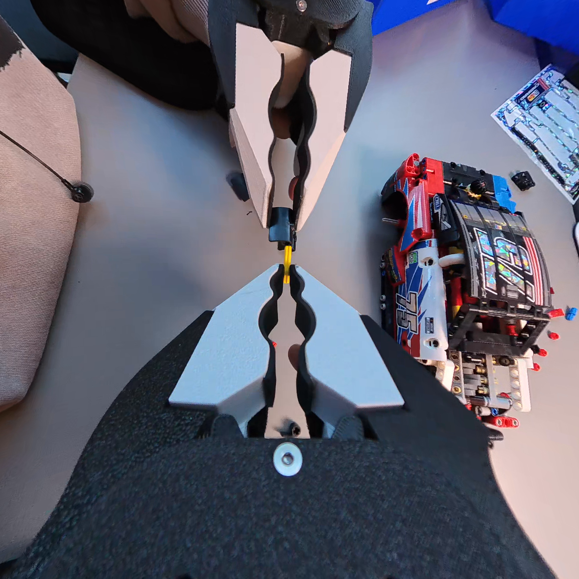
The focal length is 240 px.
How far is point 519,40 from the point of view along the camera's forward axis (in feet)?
1.249

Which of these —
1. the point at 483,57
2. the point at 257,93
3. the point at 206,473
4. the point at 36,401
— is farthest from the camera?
the point at 483,57

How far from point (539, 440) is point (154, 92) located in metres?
0.483

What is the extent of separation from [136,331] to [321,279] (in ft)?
0.504

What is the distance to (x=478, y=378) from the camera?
193mm

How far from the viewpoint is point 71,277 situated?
0.178m

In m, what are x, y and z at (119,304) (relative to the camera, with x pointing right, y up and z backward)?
(-0.126, -0.011, -0.181)

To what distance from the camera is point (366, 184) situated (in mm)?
255

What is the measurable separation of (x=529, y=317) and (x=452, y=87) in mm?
324

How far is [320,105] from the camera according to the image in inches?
5.53

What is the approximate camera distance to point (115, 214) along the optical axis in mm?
194

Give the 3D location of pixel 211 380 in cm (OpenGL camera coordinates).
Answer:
(-2.2, -2.6, -6.9)

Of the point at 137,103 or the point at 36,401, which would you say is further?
the point at 137,103

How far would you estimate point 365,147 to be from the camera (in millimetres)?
266

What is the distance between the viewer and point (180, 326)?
18.6 cm

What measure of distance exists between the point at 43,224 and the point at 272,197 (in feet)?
0.528

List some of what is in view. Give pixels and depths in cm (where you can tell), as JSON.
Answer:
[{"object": "sticker sheet", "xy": [545, 125], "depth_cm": 34.2}, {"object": "connector", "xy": [281, 229], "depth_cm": 15.0}, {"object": "thin yellow axle", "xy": [286, 261]}]

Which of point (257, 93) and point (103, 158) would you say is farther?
point (103, 158)
